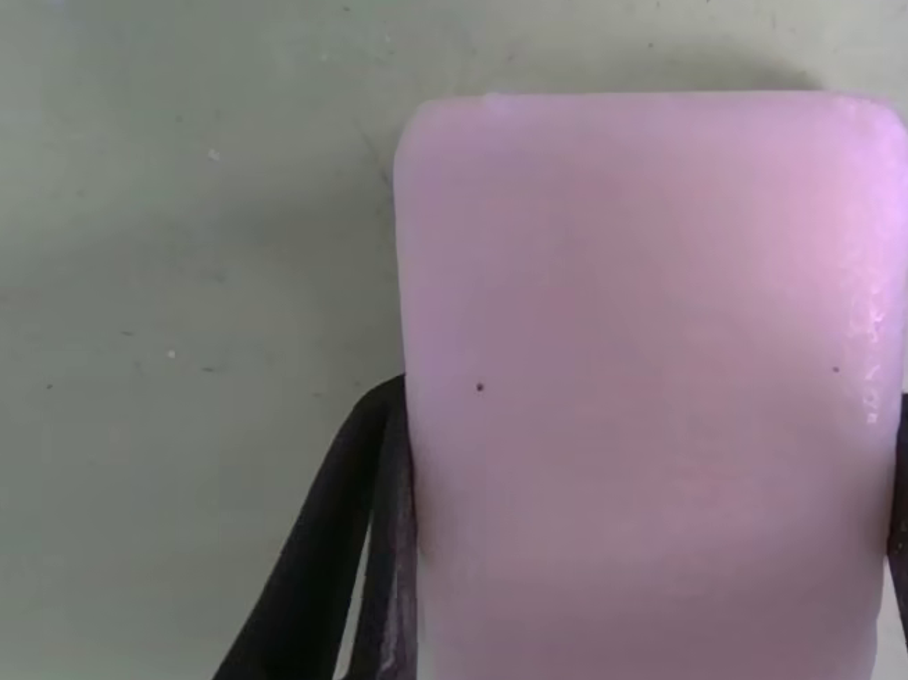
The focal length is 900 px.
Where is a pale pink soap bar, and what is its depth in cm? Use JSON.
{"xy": [658, 239], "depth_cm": 10.7}
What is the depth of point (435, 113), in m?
0.11
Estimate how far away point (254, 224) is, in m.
0.12
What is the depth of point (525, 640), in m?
0.12
